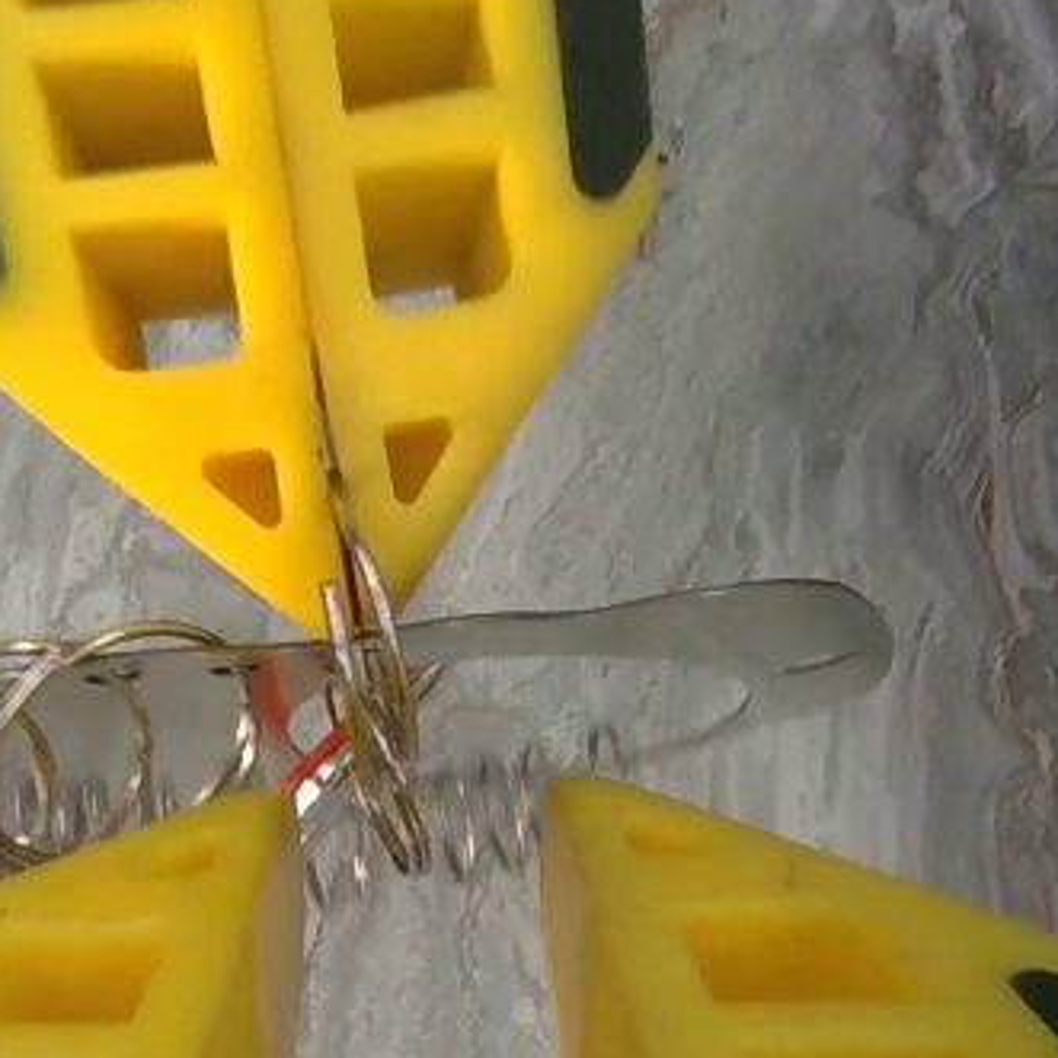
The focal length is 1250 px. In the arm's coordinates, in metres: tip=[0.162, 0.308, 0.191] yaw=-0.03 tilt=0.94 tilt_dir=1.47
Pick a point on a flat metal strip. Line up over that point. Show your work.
Flat metal strip: at (695, 640)
Where the gripper would land: (342, 968)
Error right in the picture ≈ 0.079 m
Error up in the picture ≈ 0.065 m
Picture right, in the arm's axes = (cos(yaw), sin(yaw)) = (cos(-0.03), sin(-0.03)) = (1.000, -0.030)
Picture up, in the arm's axes = (-sin(yaw), cos(yaw)) = (0.030, 1.000)
Move = error right × picture right + error up × picture up = 0.079 × (1.000, -0.030) + 0.065 × (0.030, 1.000) = (0.081, 0.063) m
Target = tip + move = (0.162, 0.308) + (0.081, 0.063) = (0.243, 0.371) m
Distance to move = √(0.081² + 0.063²) = 0.103 m
Already lined up (within 0.02 m)? 0.103 ≥ 0.02, so no
